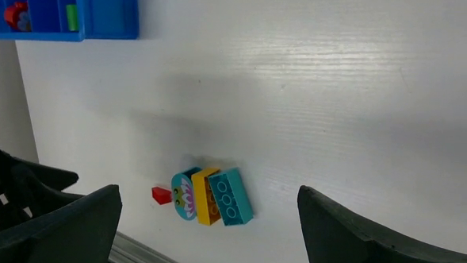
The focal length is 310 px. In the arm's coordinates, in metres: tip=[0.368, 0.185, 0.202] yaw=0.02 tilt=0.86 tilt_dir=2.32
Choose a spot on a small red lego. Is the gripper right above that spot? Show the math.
Small red lego: pixel (161, 195)
Going straight down, the gripper lands at: (336, 131)
Error right in the picture ≈ -0.234 m
Error up in the picture ≈ -0.119 m
Picture right, in the arm's axes = (cos(yaw), sin(yaw)) = (cos(0.02), sin(0.02)) = (1.000, 0.020)
Picture up, in the arm's axes = (-sin(yaw), cos(yaw)) = (-0.020, 1.000)
Move = error right × picture right + error up × picture up = -0.234 × (1.000, 0.020) + (-0.119) × (-0.020, 1.000) = (-0.232, -0.124) m
Goal = tip + move = (0.368, 0.185) + (-0.232, -0.124) = (0.136, 0.061) m
Length of the move = √((-0.232)² + (-0.124)²) = 0.263 m
Lined up (within 0.02 m)? 0.263 ≥ 0.02, so no
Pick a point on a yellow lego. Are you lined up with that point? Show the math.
Yellow lego: pixel (208, 214)
Going straight down, the gripper lands at: (336, 131)
Error right in the picture ≈ -0.132 m
Error up in the picture ≈ -0.113 m
Picture right, in the arm's axes = (cos(yaw), sin(yaw)) = (cos(0.02), sin(0.02)) = (1.000, 0.020)
Picture up, in the arm's axes = (-sin(yaw), cos(yaw)) = (-0.020, 1.000)
Move = error right × picture right + error up × picture up = -0.132 × (1.000, 0.020) + (-0.113) × (-0.020, 1.000) = (-0.130, -0.116) m
Goal = tip + move = (0.368, 0.185) + (-0.130, -0.116) = (0.238, 0.069) m
Length of the move = √((-0.130)² + (-0.116)²) = 0.174 m
Lined up (within 0.02 m)? 0.174 ≥ 0.02, so no
